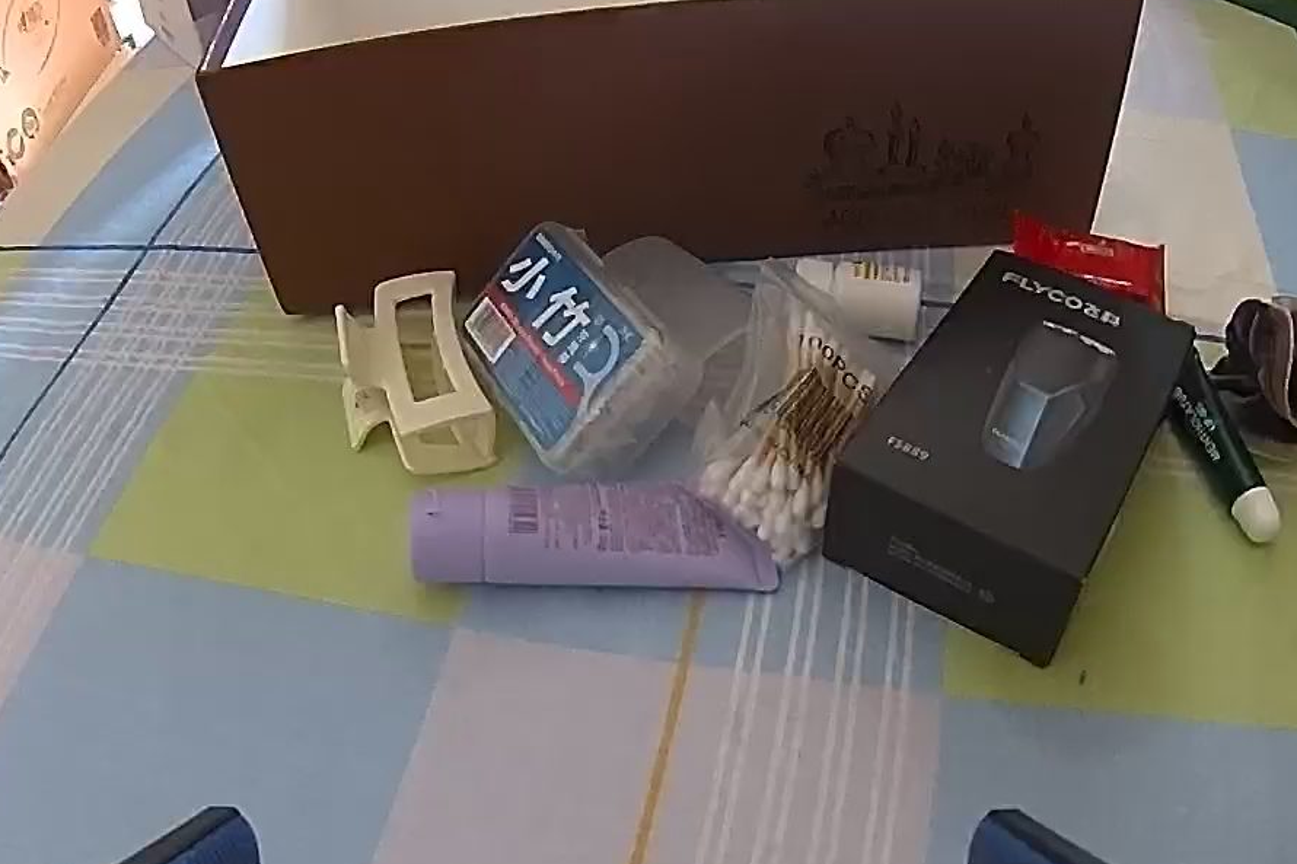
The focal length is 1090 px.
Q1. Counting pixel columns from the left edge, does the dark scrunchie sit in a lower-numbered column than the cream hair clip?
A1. no

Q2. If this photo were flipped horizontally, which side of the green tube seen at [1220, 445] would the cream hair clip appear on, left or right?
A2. right

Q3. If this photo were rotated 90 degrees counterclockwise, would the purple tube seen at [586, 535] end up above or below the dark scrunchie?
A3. below

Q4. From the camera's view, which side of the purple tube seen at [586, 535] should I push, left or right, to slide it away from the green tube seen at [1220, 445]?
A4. right

